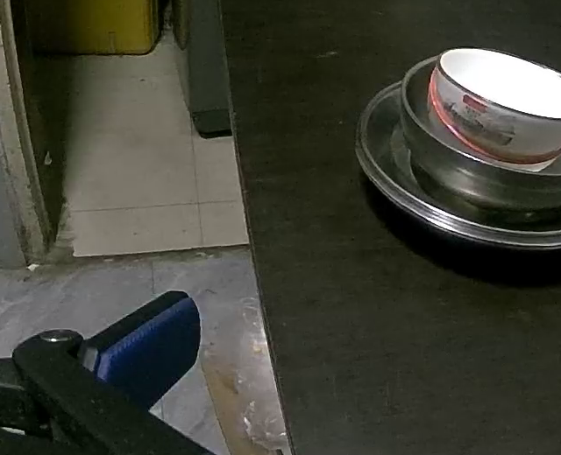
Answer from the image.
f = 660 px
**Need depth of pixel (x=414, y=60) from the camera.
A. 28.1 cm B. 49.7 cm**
B

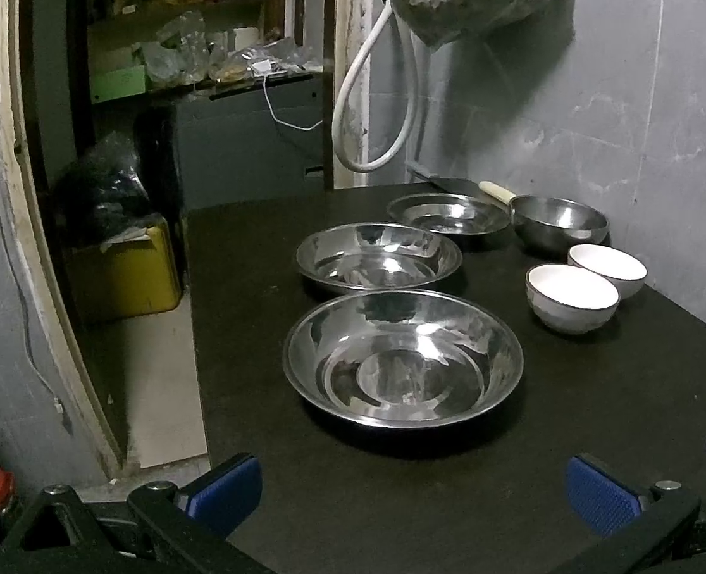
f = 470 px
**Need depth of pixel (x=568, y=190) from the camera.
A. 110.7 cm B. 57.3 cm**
B

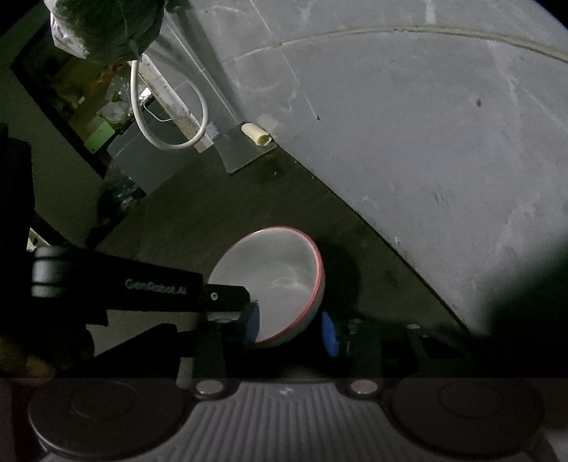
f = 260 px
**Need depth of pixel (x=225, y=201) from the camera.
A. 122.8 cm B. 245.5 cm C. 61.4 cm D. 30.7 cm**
D

